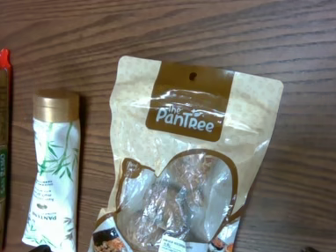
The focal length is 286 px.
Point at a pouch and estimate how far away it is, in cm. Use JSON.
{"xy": [189, 132], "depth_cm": 26.1}
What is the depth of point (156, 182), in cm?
28.9
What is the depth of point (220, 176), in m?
0.267
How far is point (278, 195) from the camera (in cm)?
26.8
